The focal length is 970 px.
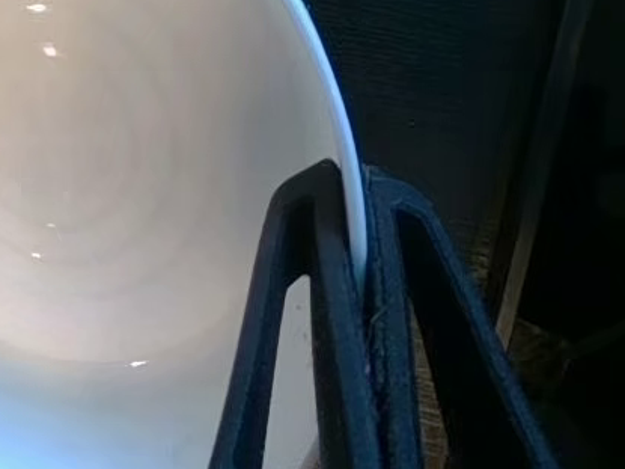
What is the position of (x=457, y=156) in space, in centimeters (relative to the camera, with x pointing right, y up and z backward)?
(2.8, 1.5, -19.2)

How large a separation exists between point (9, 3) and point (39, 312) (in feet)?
0.183

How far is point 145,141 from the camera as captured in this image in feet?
0.549

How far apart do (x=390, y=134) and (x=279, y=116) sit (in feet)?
0.149

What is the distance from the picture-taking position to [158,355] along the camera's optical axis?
17.3cm

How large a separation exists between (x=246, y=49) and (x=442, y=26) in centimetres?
4.9

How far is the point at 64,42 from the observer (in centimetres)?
16.4

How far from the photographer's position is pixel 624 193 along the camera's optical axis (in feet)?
0.640

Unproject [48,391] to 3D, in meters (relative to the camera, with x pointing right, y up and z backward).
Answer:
(-0.048, -0.028, -0.174)

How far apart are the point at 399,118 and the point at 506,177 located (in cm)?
2.4

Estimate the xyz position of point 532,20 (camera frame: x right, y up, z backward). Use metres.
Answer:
(0.041, 0.040, -0.184)

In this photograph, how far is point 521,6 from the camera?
0.184 m

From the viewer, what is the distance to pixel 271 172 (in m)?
0.157

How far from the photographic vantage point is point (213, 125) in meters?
0.162

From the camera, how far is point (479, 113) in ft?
0.621

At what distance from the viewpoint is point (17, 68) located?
0.167 meters
